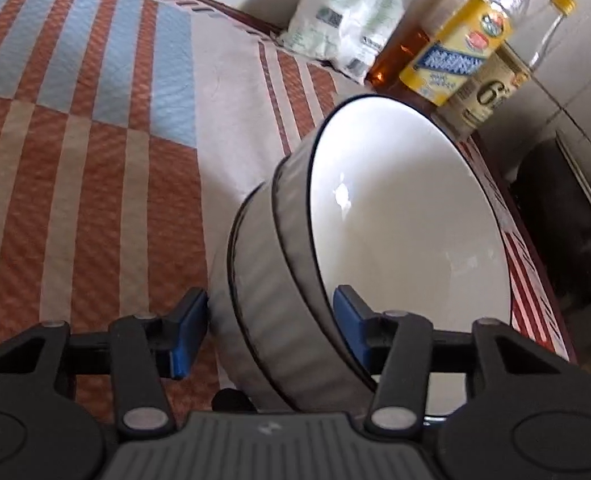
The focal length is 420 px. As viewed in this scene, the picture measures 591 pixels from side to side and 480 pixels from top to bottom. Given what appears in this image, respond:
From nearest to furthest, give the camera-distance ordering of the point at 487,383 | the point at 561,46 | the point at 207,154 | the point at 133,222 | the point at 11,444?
1. the point at 11,444
2. the point at 487,383
3. the point at 133,222
4. the point at 207,154
5. the point at 561,46

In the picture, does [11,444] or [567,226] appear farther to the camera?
[567,226]

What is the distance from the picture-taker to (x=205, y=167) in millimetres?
234

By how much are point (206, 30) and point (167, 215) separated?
0.189 m

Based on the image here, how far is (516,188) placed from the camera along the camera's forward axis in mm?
581

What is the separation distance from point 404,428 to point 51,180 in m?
0.178

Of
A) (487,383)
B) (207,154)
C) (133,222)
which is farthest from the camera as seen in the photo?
(207,154)

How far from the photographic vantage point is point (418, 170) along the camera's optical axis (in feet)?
0.620

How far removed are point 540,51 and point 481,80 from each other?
90 mm

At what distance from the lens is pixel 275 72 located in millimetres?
332

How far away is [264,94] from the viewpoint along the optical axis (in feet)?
1.003

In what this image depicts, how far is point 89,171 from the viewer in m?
0.186

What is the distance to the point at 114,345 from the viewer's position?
0.083m

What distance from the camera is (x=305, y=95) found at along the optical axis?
0.341 metres

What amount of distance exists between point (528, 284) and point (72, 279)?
1.483 feet

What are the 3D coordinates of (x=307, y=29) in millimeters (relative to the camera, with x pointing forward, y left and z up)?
(355, -13, 192)

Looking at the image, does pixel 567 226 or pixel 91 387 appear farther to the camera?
pixel 567 226

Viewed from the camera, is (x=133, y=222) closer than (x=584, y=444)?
No

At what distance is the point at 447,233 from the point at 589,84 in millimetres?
621

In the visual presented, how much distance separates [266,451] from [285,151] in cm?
24.4

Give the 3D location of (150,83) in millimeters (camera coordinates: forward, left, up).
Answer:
(240, 90, 97)

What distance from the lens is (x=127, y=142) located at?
0.208 metres

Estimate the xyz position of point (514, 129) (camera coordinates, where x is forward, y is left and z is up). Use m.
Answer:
(0.629, -0.371, 0.175)
